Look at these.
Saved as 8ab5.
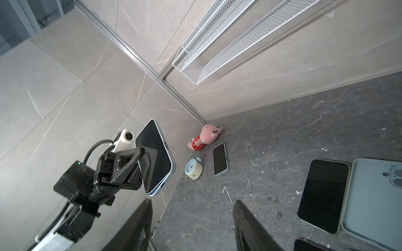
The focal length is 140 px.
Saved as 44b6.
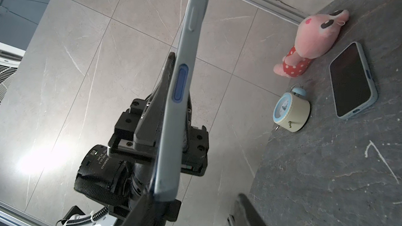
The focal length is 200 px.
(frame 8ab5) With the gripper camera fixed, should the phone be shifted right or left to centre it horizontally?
Left
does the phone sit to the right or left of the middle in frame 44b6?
Right
